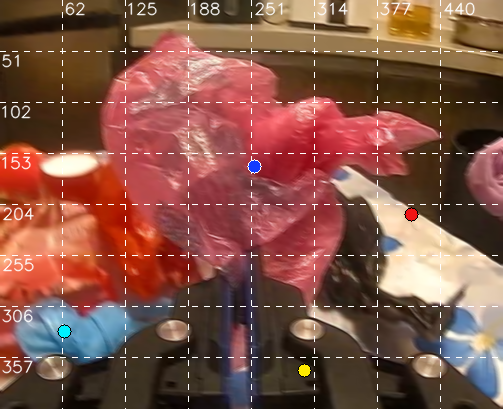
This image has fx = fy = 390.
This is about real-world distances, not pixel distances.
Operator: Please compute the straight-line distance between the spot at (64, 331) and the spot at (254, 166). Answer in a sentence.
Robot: I get 5.4 inches.
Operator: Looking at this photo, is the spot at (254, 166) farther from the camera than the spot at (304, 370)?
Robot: Yes.
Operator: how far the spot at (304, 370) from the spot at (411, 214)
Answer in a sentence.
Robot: I'd say 16.0 inches.
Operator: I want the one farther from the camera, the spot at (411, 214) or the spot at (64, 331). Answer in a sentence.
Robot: The farther one is the spot at (411, 214).
